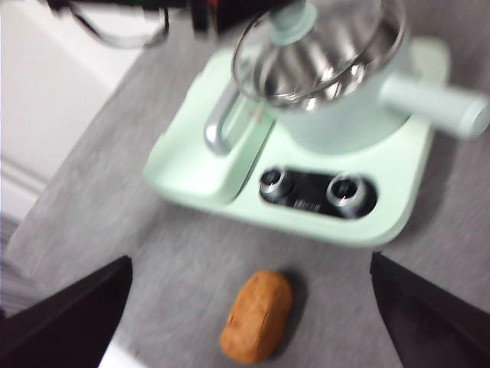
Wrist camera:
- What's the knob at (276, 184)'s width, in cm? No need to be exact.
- Just about 4 centimeters.
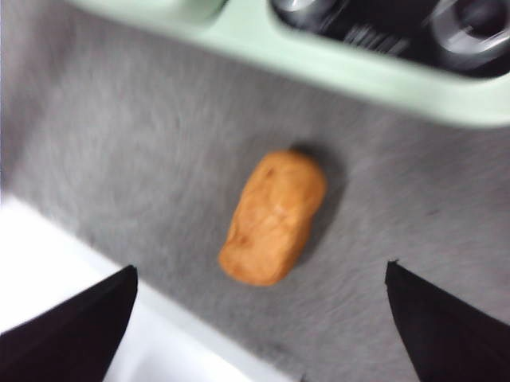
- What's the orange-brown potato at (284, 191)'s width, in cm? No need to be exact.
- Just about 5 centimeters.
